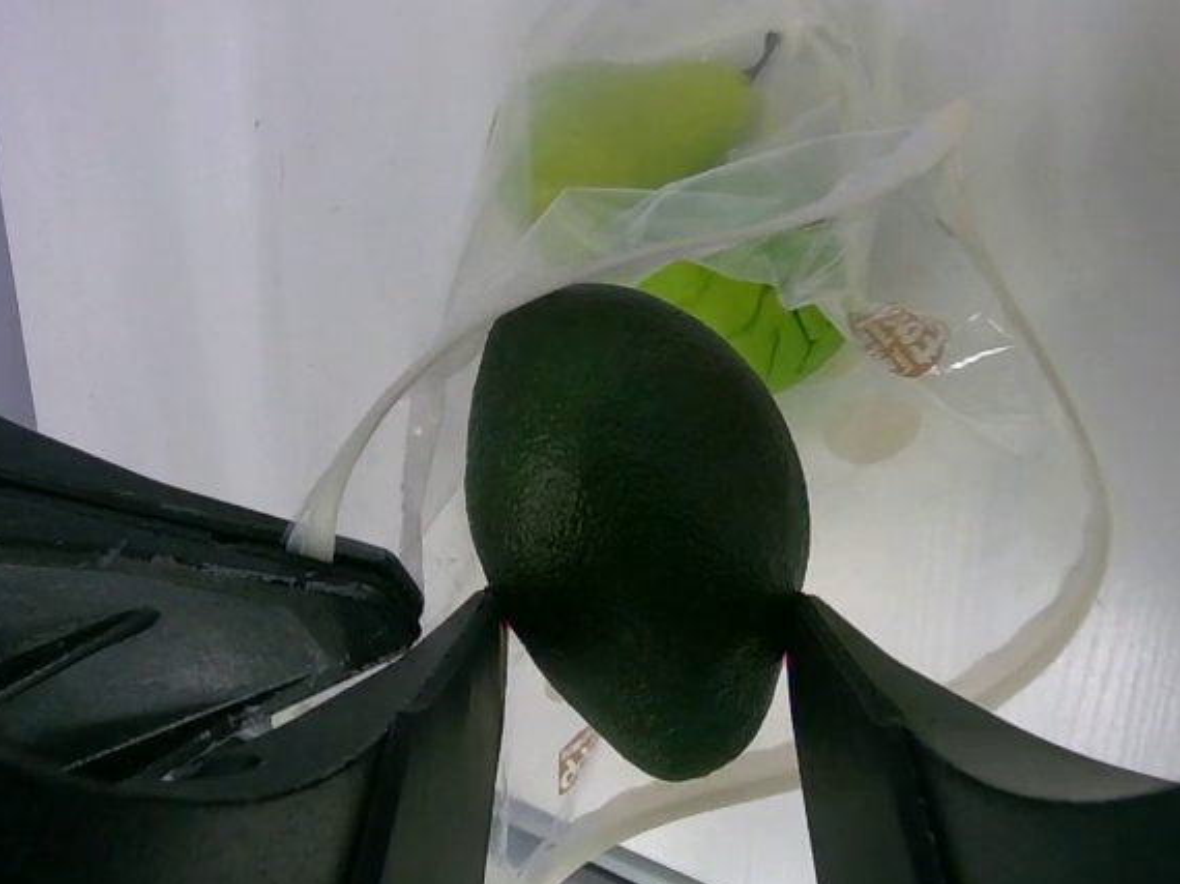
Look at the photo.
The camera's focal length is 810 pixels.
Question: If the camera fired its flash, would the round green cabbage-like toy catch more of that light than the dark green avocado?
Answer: no

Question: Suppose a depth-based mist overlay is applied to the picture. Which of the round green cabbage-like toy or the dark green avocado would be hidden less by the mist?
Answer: the dark green avocado

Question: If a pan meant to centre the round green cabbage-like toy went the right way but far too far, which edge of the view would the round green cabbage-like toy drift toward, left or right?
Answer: left

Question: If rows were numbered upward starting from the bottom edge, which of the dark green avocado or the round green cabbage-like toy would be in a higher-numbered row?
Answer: the round green cabbage-like toy

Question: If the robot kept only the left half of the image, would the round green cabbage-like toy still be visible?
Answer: no

